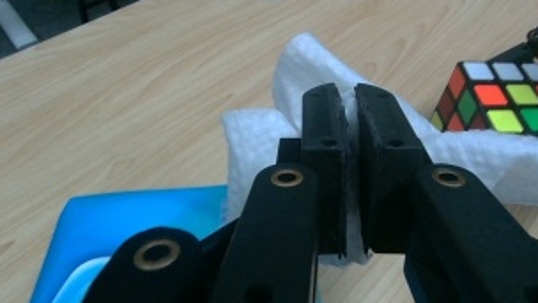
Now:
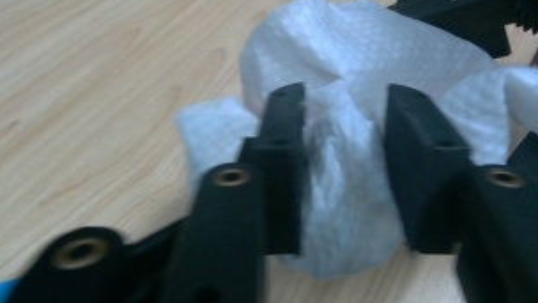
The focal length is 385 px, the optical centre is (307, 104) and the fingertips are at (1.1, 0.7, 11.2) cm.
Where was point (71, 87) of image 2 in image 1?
[266, 76]
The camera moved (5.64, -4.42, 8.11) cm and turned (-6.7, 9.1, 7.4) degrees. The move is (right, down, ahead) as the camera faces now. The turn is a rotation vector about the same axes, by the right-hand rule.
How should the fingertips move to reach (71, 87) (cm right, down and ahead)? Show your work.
Match in image 1: (266, 76)
Lens distortion: small
Corrected for the turn = (266, 76) rotated by (6.7, -9.1, -7.4) degrees = (195, 38)
Disparity in x = 195 - 71 = 124 px
Pixels from centre = 195 - 307 = -112 px
Depth = (focal length * move right - pixels from centre * move ahead) / disparity = (385 * 5.64 - (-112) * 8.11) / 124 = (2171.4 - (-908.32)) / 124 = 3079.72 / 124 = 24.8 cm
Right of the camera: about -15.4 cm
Down from the camera: about -1.1 cm
From the fingertips = (right, down, depth) - fingertips = (-15.4, -1.1, 24.8) - (1.1, 0.7, 11.2) = (-16.5, -1.8, 13.6) cm
Would closing now pinch that exact spot? no
